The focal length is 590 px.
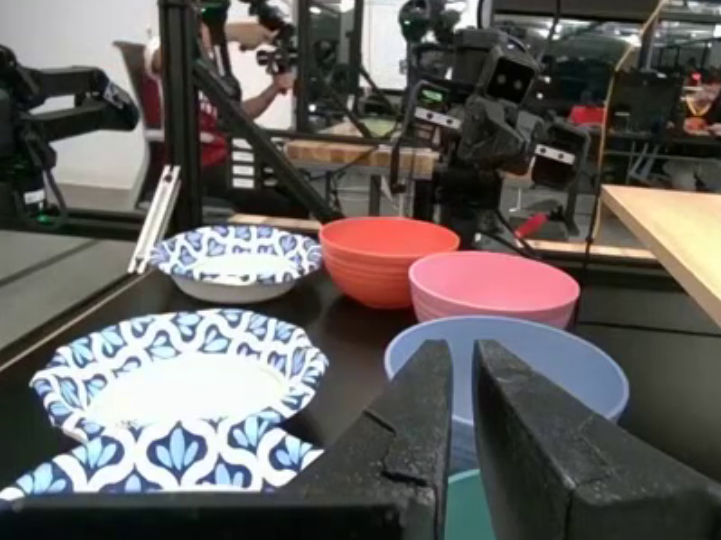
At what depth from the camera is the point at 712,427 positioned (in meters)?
0.419

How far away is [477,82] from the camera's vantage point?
589 millimetres

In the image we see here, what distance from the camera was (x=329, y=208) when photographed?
31.08 inches

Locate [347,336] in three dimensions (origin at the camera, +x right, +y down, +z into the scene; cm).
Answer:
(-1.1, 6.3, 55.9)

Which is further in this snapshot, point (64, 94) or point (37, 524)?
point (64, 94)

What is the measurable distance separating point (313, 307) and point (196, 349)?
16.8 centimetres

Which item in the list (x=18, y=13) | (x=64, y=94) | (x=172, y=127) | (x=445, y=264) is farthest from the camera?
(x=18, y=13)

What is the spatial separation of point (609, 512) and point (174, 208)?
806 millimetres

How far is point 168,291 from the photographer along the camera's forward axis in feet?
2.162

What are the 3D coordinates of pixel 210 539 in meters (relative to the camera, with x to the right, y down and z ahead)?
(-0.009, 0.016, 0.035)

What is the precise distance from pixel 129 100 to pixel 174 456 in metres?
0.947

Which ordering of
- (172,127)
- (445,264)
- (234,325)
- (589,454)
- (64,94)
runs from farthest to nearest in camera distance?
(64,94)
(172,127)
(445,264)
(234,325)
(589,454)

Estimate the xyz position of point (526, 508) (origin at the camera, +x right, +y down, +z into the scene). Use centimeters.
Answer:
(2.1, 3.0, 7.3)

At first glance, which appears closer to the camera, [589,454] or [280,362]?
[589,454]

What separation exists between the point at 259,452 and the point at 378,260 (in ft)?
0.941

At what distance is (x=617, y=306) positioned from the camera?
66.1 cm

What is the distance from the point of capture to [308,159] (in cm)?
223.0

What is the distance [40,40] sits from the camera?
3949 mm

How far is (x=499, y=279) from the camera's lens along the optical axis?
57.4 cm

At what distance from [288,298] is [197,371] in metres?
0.194

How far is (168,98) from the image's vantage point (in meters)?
0.761

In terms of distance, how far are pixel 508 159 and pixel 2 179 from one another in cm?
69.5

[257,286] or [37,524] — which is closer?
[37,524]
